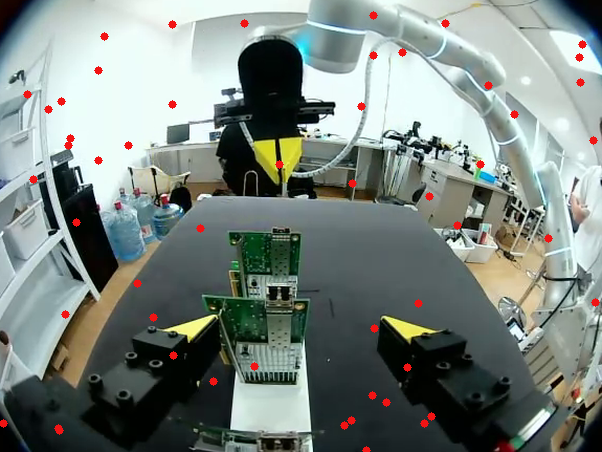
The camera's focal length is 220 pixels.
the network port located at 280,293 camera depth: 5 in.
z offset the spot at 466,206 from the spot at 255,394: 59 in.
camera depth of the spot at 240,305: 5 in.
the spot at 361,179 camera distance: 115 in.
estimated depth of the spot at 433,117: 95 in.
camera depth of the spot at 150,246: 62 in.
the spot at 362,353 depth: 9 in.
